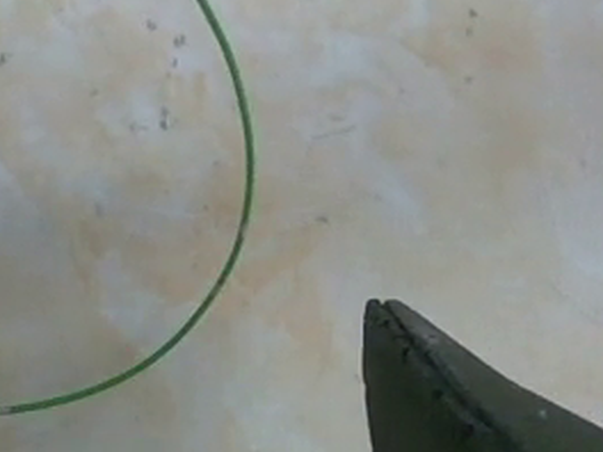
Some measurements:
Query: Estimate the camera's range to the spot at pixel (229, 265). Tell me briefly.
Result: I'd estimate 22.7cm.
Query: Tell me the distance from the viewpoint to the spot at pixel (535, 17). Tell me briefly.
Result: I'd say 26.3cm.
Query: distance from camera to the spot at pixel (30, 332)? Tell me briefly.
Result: Estimated at 21.2cm.
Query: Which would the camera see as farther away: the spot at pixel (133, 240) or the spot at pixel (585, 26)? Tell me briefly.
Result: The spot at pixel (585, 26) is the farther one.
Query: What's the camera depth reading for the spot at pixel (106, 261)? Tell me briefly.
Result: 22.0cm or so.
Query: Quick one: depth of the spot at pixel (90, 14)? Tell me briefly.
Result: About 23.2cm.
